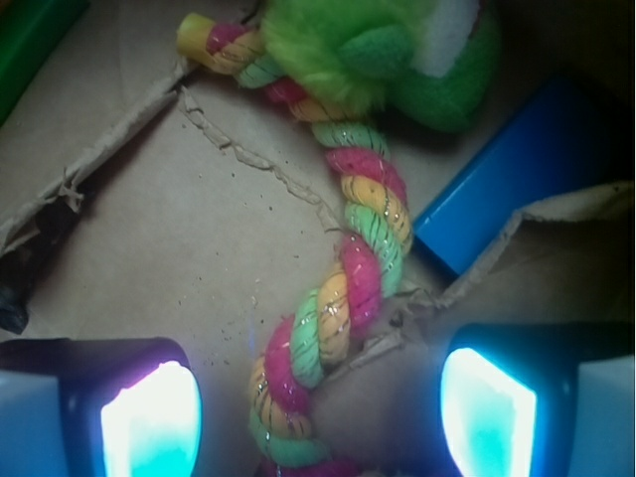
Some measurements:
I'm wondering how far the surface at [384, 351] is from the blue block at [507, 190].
2.3 inches.
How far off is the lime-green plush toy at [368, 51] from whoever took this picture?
2.6 inches.
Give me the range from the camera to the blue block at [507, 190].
3.4 inches.
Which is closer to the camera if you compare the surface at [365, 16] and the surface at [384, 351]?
The surface at [365, 16].
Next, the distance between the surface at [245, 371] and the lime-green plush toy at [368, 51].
3.7 inches.
